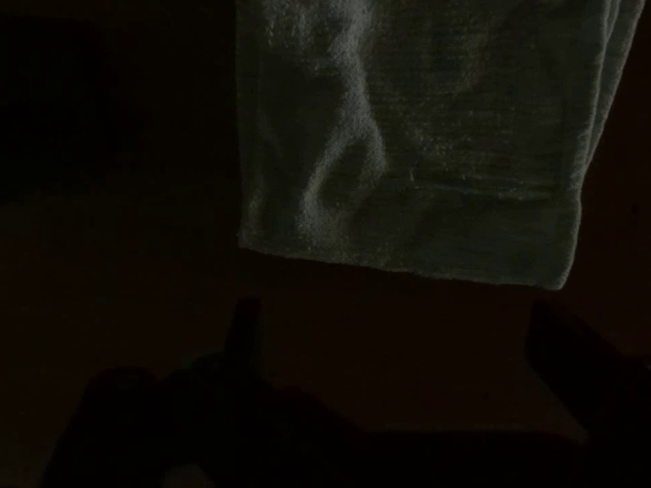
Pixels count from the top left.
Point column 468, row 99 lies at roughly 29.0 centimetres from the camera.
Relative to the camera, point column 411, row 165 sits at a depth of 30.5 centimetres.
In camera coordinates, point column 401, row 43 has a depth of 28.3 centimetres.
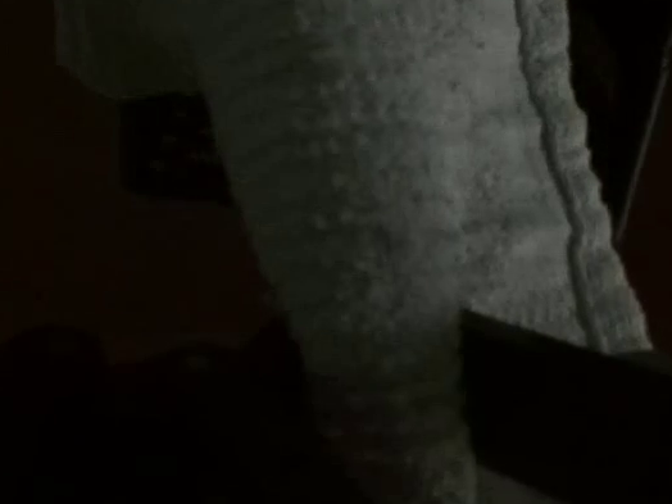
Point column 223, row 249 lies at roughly 42.2 centimetres from the camera.
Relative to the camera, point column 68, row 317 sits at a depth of 44.8 centimetres.
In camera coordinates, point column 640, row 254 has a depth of 41.3 centimetres.
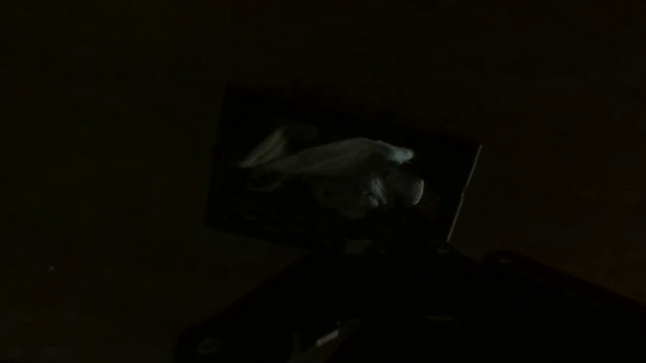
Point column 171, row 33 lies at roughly 29.5 centimetres from the camera.
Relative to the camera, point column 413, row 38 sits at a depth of 29.3 centimetres.
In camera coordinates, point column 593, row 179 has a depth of 32.3 centimetres.
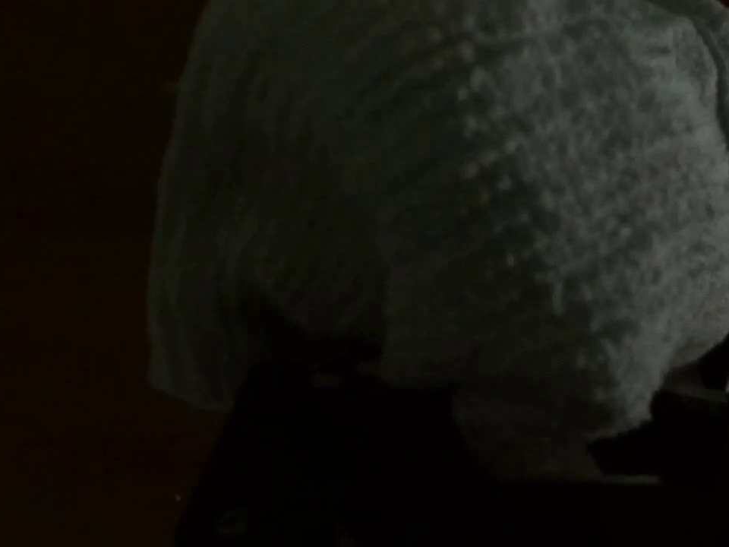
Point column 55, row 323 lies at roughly 30.3 centimetres from the camera.
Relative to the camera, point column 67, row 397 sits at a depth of 32.8 centimetres.
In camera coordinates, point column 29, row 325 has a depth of 30.5 centimetres.
